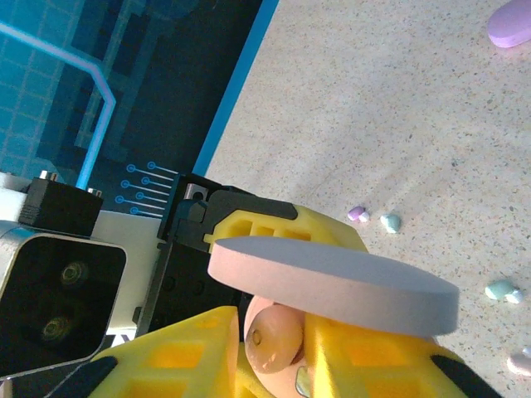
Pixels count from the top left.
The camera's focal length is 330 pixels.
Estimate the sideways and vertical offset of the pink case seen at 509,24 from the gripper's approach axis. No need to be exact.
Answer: right 9 inches / up 4 inches
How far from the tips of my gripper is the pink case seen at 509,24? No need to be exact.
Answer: 16 inches
